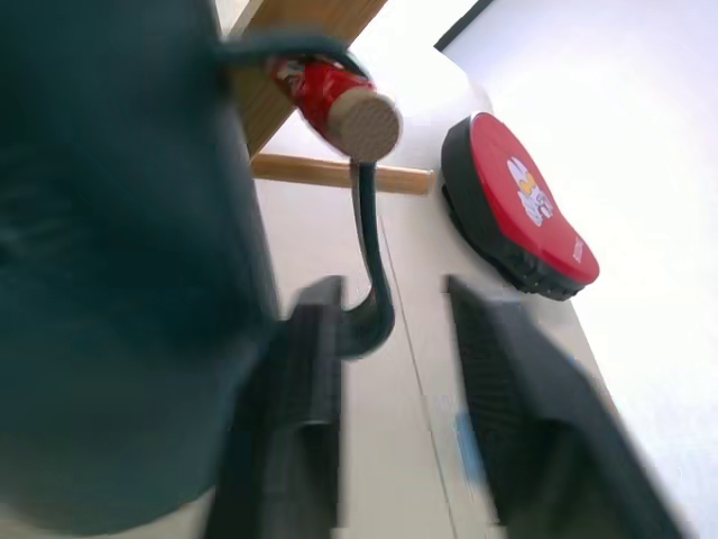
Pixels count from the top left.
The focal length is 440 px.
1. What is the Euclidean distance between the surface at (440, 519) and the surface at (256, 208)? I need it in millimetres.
Somewhere around 212 millimetres.
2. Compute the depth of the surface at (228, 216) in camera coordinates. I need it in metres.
It's 0.078 metres away.
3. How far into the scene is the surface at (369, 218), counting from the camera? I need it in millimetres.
I'd estimate 96 millimetres.
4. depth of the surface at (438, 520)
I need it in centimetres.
Looks like 22.9 centimetres.
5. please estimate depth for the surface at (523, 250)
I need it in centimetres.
The depth is 41.7 centimetres.
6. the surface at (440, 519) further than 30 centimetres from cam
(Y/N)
N.
